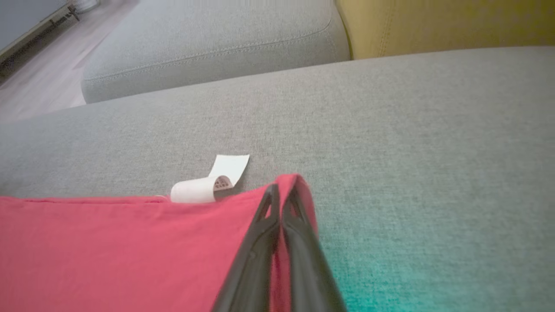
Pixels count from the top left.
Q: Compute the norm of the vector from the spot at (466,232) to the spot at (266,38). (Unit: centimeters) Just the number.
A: 37.6
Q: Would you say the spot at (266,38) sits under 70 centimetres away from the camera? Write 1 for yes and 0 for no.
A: 1
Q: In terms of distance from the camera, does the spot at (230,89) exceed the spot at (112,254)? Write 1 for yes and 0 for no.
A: 1
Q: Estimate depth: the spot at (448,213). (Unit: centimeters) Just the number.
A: 10.9
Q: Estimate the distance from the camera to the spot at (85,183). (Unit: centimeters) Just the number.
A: 16.5
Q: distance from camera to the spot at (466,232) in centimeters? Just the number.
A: 10.2
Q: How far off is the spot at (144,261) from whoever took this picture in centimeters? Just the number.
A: 11.4
